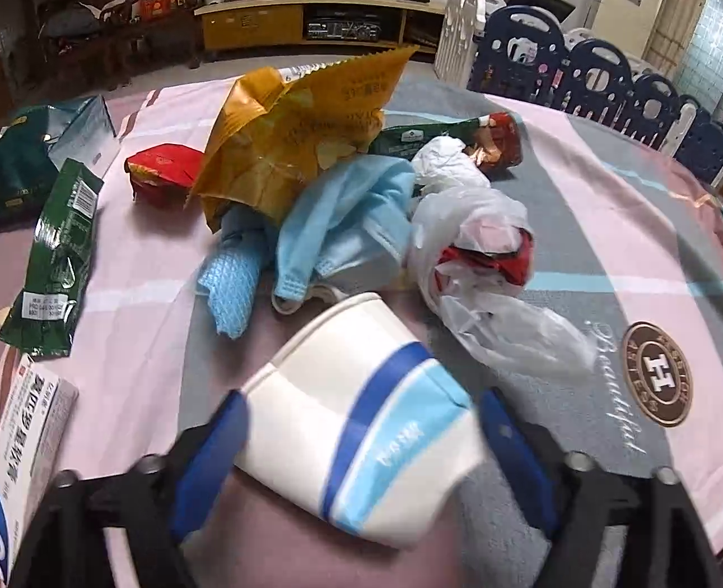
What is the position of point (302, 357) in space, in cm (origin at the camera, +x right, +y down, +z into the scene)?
(-2.0, 2.2, 11.6)

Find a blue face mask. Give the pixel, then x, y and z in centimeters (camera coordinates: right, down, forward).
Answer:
(339, 230), at (-1.0, -2.9, 15.6)

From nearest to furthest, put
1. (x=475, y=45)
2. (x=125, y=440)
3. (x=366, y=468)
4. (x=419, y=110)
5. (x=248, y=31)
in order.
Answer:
(x=366, y=468)
(x=125, y=440)
(x=419, y=110)
(x=475, y=45)
(x=248, y=31)

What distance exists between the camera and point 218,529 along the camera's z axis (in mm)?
111

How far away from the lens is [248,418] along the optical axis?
0.340ft

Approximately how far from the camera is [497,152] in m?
0.244

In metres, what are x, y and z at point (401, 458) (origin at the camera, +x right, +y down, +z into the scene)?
(0.012, 0.050, 0.095)

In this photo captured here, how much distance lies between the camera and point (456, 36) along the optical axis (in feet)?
4.024

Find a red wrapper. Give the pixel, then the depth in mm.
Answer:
(162, 171), 175 mm

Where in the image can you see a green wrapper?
(56, 263)

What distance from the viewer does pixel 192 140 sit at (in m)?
0.263

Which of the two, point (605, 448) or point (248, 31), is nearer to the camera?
point (605, 448)

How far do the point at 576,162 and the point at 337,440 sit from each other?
13.50 inches

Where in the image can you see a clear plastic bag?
[484,274]

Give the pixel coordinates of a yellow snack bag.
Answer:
(288,123)

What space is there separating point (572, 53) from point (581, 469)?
5.029 ft

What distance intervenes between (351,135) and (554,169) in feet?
0.786

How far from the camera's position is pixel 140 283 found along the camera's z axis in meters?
0.175

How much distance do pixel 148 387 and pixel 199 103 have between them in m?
0.310

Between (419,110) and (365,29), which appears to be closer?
(419,110)

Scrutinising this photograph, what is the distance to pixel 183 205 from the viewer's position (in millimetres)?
213

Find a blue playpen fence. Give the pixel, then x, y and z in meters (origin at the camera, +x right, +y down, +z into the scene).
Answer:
[596, 73], at (0.971, -0.930, 0.960)

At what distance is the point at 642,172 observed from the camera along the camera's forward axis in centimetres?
33.4
